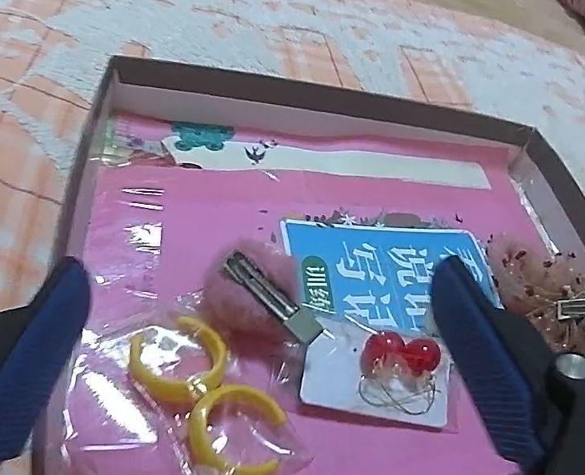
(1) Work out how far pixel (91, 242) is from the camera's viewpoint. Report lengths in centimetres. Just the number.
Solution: 21.0
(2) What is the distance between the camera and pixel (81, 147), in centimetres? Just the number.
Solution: 19.7
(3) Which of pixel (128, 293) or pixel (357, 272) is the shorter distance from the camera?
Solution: pixel (128, 293)
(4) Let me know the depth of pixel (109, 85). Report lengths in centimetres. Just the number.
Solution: 24.3
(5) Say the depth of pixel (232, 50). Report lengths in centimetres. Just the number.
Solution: 34.9
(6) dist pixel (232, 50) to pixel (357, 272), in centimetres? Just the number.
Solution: 20.4
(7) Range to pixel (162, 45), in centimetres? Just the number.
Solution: 32.9
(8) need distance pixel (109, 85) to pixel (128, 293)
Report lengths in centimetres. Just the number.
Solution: 11.7
